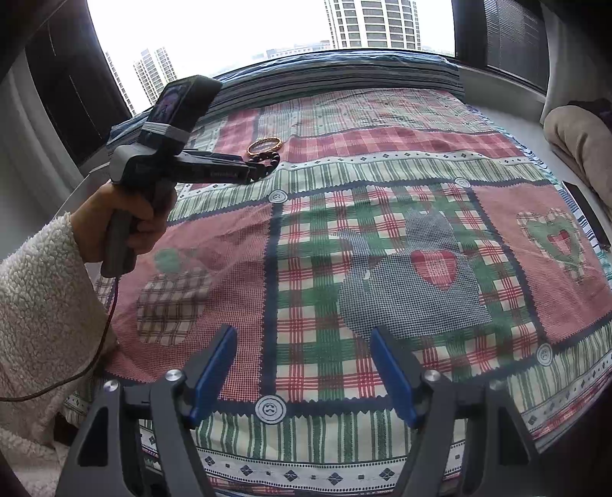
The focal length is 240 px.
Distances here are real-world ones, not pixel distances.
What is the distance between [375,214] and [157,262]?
0.908 ft

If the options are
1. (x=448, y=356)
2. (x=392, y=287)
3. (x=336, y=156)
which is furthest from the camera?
(x=336, y=156)

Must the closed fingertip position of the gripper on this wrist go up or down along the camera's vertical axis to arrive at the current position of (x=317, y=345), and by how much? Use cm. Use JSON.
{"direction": "down", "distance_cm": 2.6}

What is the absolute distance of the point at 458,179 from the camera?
25.1cm

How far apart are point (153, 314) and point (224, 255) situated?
10.8 centimetres

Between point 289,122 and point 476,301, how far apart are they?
1.512 ft

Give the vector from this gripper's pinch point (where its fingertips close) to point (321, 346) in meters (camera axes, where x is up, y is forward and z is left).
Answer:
(-0.027, 0.045, -0.013)

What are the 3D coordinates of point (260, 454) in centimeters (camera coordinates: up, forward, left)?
(-13.6, 12.6, 3.0)

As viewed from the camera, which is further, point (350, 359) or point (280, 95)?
point (280, 95)

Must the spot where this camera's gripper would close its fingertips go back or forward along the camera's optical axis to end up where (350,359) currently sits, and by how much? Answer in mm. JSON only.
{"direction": "forward", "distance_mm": 33}

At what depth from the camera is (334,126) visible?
0.385 metres

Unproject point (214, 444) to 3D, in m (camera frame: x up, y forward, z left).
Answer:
(-0.139, 0.132, 0.068)

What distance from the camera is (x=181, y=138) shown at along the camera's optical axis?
0.156 metres

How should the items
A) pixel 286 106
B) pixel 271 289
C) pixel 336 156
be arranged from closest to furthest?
pixel 271 289 < pixel 336 156 < pixel 286 106

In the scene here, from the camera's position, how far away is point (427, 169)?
0.884ft

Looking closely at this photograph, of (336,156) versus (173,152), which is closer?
(173,152)

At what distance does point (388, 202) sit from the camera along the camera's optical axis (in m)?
0.247

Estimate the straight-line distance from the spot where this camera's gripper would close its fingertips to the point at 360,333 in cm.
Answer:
6.3

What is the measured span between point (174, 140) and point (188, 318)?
0.167 metres

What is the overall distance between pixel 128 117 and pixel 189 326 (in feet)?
3.177

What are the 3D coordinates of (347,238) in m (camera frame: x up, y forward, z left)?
(0.025, 0.227, -0.044)

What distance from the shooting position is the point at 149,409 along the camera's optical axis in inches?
2.25

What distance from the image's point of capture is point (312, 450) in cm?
12.4

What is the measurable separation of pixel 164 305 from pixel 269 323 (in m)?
0.126

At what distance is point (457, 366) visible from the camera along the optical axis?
0.137 m

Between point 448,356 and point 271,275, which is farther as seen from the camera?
point 271,275

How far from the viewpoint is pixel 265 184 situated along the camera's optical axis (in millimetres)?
311
